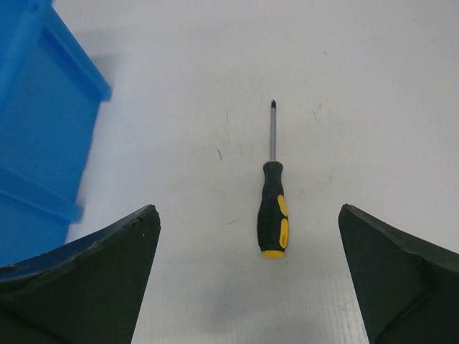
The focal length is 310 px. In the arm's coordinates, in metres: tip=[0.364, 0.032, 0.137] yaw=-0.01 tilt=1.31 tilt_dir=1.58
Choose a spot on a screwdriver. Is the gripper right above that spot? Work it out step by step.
Screwdriver: at (272, 218)
Spot straight below the gripper: (264, 250)
Error right in the image: about 0.007 m
Error up in the image: about 0.025 m
Image right, in the arm's axes = (cos(yaw), sin(yaw)) = (cos(-0.01), sin(-0.01)) = (1.000, -0.010)
Image up, in the arm's axes = (-sin(yaw), cos(yaw)) = (0.010, 1.000)
Move = error right * image right + error up * image up = 0.007 * (1.000, -0.010) + 0.025 * (0.010, 1.000) = (0.007, 0.025) m
Target = tip + move = (0.364, 0.032) + (0.007, 0.025) = (0.371, 0.057) m
Length of the move = sqrt(0.007^2 + 0.025^2) = 0.026 m
Lined up (within 0.02 m)? 0.026 >= 0.02, so no
